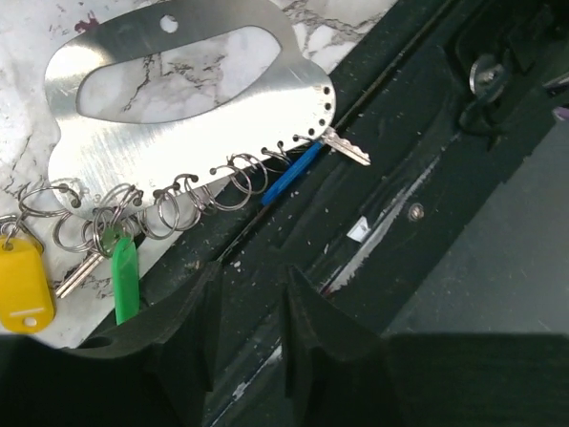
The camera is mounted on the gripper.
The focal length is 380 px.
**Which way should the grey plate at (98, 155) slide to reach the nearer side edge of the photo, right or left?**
Left.

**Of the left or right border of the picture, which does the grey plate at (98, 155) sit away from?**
Right.

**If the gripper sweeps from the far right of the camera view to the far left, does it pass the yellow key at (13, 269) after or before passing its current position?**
After.

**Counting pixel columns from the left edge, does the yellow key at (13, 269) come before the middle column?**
Yes.

